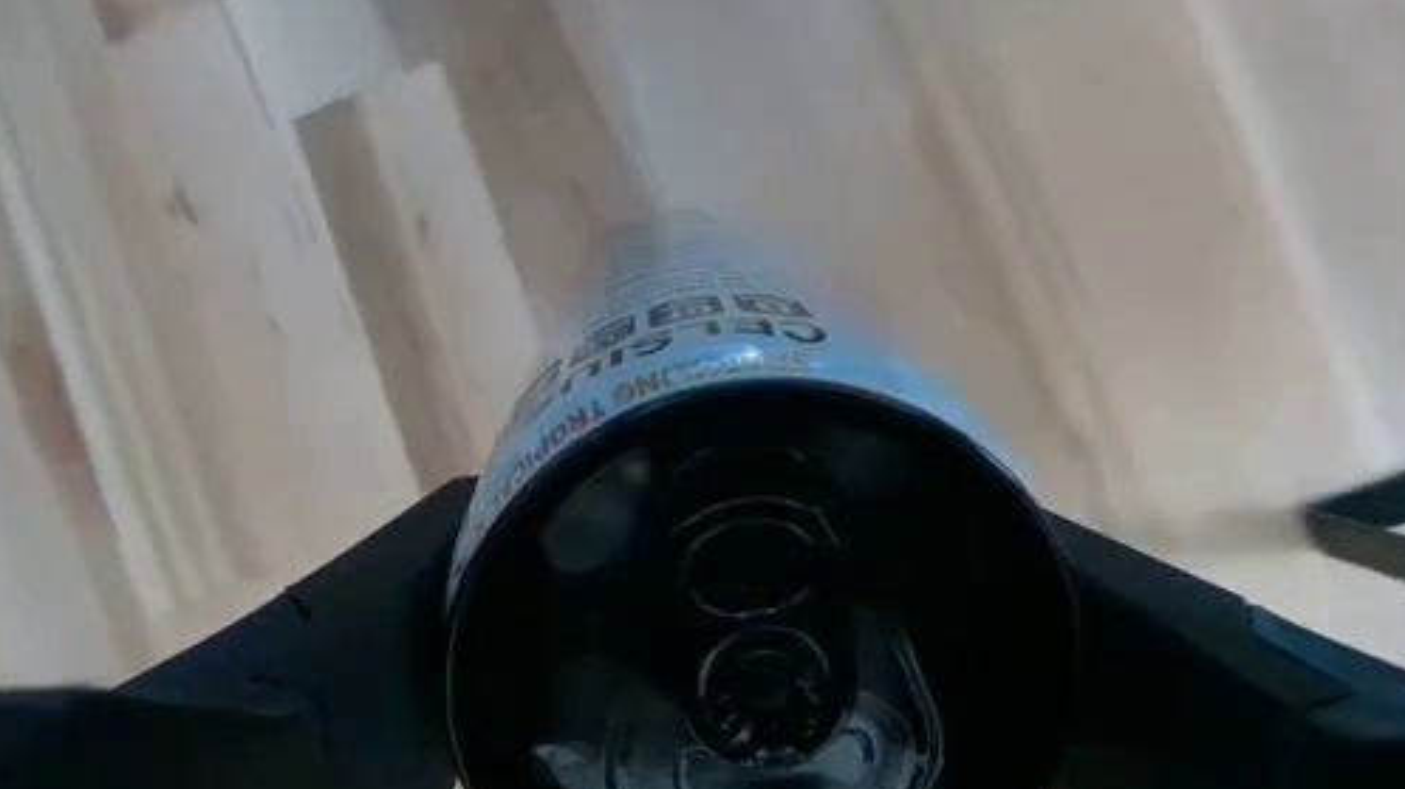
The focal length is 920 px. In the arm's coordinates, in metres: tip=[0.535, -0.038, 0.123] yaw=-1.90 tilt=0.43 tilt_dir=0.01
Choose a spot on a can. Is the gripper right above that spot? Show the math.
Can: pixel (767, 617)
Spot straight below the gripper: (754, 524)
Offset right in the image: about 0.003 m
Offset up in the image: about -0.003 m
Image right, in the arm's axes = (cos(yaw), sin(yaw)) = (cos(-1.90), sin(-1.90)) = (-0.323, -0.946)
Image up, in the arm's axes = (-sin(yaw), cos(yaw)) = (0.946, -0.323)
Move = offset right * image right + offset up * image up = 0.003 * (-0.323, -0.946) + (-0.003) * (0.946, -0.323) = (-0.004, -0.002) m
Goal = tip + move = (0.535, -0.038) + (-0.004, -0.002) = (0.531, -0.040) m
Distance to move = sqrt((-0.004)^2 + (-0.002)^2) = 0.004 m
Lined up (within 0.02 m)? 0.004 < 0.02, so yes
